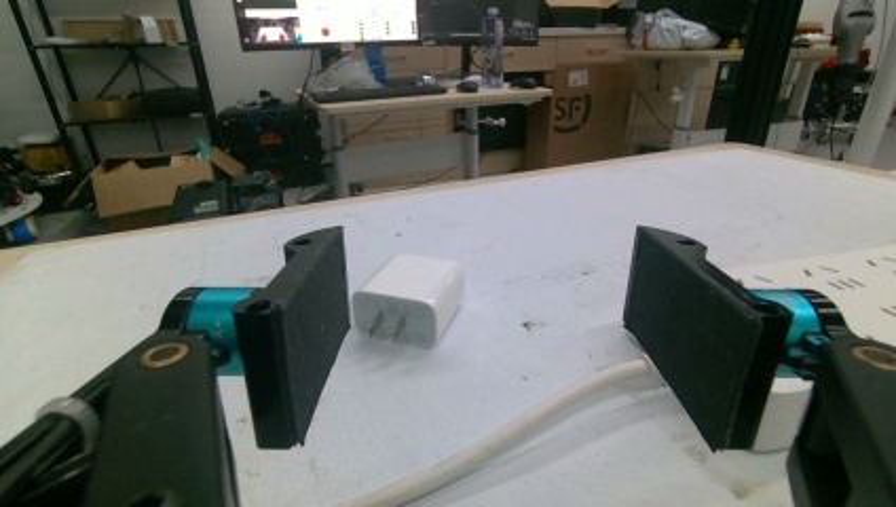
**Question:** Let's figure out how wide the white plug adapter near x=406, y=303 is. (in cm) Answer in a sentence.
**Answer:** The white plug adapter near x=406, y=303 has a width of 5.2 centimeters.

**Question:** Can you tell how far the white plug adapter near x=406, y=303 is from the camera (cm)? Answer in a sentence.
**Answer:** Relative to the camera, the white plug adapter near x=406, y=303 sits at a depth of 22.9 centimeters.

